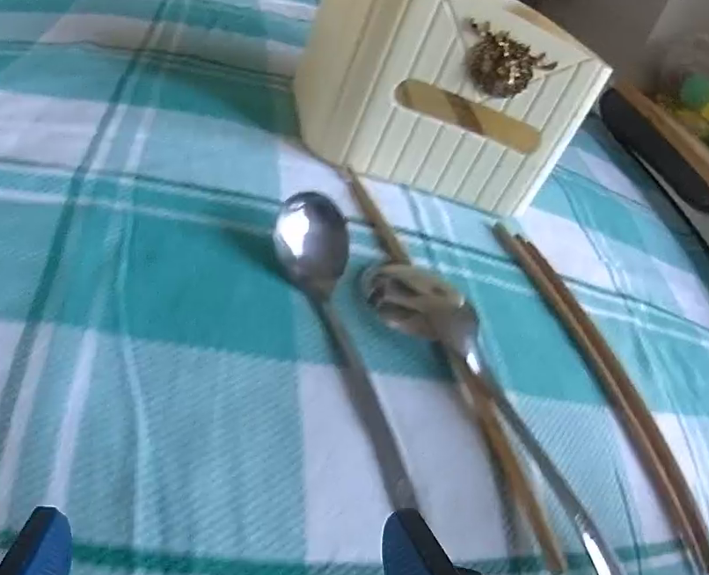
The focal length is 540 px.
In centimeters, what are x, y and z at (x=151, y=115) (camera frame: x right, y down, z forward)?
(-11.0, -10.2, 28.5)

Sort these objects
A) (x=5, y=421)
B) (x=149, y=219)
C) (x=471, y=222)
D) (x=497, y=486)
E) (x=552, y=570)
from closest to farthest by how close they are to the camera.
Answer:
(x=5, y=421), (x=552, y=570), (x=497, y=486), (x=149, y=219), (x=471, y=222)

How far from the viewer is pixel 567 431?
0.771ft

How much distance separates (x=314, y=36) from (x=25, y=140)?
0.194 metres

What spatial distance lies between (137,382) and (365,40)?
0.671 feet

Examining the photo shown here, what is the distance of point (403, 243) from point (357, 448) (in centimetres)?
12.8

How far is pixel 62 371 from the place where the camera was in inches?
6.12

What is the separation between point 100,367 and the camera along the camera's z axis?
16.3 centimetres

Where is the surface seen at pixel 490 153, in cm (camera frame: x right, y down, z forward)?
(8.4, -8.1, 31.4)

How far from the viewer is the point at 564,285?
1.049 ft

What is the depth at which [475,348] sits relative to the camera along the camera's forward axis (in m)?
0.228

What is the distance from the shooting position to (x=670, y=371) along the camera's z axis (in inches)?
12.70

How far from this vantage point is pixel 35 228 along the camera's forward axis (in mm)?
194

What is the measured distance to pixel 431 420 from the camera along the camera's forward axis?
0.204 metres

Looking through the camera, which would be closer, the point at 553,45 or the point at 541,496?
the point at 541,496

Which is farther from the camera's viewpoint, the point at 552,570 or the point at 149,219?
the point at 149,219

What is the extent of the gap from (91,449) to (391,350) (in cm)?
12.4

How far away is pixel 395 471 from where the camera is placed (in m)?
0.181

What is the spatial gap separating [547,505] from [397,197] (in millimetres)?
186

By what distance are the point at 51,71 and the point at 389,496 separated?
1.031 feet

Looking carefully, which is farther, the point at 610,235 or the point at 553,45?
the point at 610,235

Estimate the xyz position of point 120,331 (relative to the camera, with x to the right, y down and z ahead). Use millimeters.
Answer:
(-81, 14, 176)

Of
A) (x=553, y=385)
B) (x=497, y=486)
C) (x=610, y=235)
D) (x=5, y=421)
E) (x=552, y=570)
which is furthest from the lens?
(x=610, y=235)
